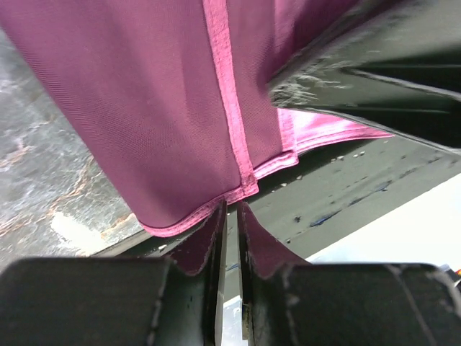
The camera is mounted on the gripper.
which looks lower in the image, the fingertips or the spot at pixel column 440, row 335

the spot at pixel column 440, row 335

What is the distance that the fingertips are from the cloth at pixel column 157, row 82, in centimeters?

7.3 centimeters

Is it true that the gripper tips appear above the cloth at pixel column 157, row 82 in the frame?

no

